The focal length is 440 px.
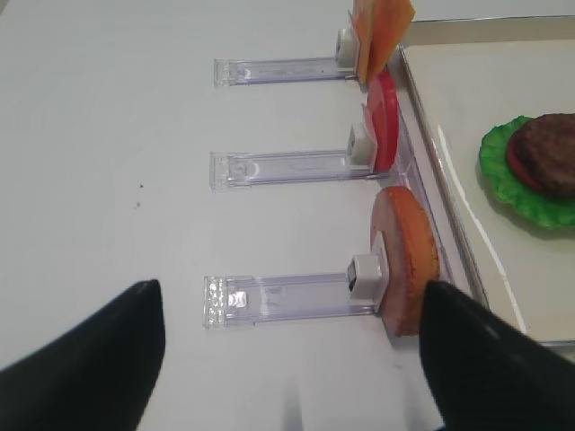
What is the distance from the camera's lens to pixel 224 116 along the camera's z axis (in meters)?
0.443

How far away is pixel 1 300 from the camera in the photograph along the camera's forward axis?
326mm

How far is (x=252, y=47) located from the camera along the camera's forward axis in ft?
1.673

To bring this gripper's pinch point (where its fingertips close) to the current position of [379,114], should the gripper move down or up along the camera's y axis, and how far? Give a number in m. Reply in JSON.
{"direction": "up", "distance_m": 0.092}

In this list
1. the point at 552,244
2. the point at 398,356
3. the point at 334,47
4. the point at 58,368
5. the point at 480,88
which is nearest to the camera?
the point at 58,368

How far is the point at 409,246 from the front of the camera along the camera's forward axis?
0.813 ft

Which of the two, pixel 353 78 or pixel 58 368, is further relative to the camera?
pixel 353 78

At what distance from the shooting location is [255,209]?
37.5 centimetres

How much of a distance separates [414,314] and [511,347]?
0.590ft

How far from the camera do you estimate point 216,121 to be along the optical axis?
439 mm

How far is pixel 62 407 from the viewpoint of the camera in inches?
2.93

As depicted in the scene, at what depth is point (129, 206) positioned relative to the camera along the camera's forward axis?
0.377m

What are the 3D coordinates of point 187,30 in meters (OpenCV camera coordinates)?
(-0.121, -0.197, 0.530)

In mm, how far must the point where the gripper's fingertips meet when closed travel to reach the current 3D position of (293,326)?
205

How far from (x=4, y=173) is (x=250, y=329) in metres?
0.269

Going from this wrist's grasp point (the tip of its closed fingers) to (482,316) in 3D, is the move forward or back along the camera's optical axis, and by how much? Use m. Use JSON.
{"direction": "back", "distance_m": 0.026}

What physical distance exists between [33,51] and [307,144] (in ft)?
1.121

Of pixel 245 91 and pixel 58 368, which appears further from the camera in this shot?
pixel 245 91

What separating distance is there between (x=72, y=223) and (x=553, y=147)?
0.396 meters

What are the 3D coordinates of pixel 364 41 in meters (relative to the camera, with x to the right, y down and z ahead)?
(0.073, -0.148, 0.425)

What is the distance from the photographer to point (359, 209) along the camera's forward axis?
374mm

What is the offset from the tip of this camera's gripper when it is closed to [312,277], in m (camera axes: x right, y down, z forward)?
(0.017, 0.035, 0.216)

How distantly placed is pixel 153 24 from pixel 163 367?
16.18 inches

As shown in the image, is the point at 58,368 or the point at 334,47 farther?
the point at 334,47

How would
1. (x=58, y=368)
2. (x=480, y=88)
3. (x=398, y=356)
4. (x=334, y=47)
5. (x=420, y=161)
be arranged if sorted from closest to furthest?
(x=58, y=368), (x=398, y=356), (x=420, y=161), (x=480, y=88), (x=334, y=47)

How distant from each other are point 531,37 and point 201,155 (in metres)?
0.399

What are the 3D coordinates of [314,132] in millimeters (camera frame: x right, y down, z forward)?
(26, -61, 429)
